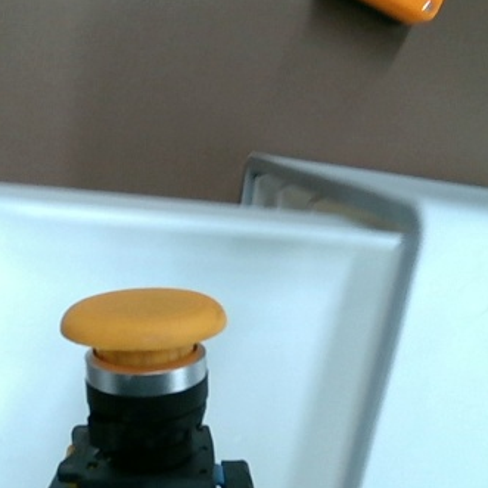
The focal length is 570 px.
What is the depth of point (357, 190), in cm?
25.6
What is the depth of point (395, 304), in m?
0.225
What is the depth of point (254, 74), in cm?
46.4
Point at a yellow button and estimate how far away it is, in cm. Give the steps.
Pixel: (143, 328)
Opposite edges: (62, 333), (224, 323)
Span in pixels = √((224 - 62)² + (333 - 323)²) = 162 px
Actual span ≈ 4.0 cm
Distance = focal length × actual span / span in pixels = 570 × 4.0 / 162 = 14.1 cm
